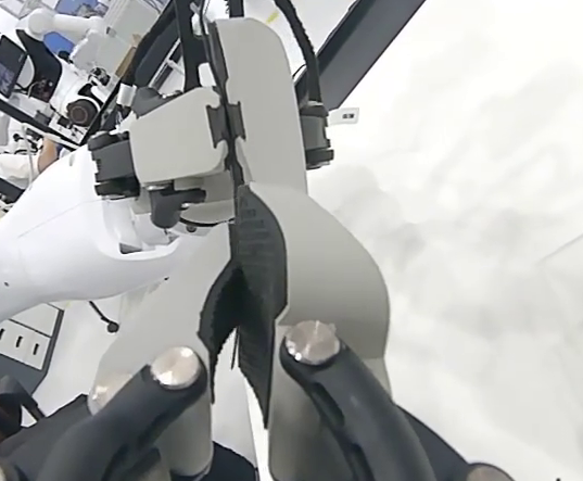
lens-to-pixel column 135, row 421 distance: 7.6 cm.
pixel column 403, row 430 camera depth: 7.4 cm.
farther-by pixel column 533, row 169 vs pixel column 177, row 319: 18.3 cm.
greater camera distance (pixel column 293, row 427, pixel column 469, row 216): Pixel column 469, row 216.
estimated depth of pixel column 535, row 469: 21.2 cm.
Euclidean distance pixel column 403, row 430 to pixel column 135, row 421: 3.8 cm.
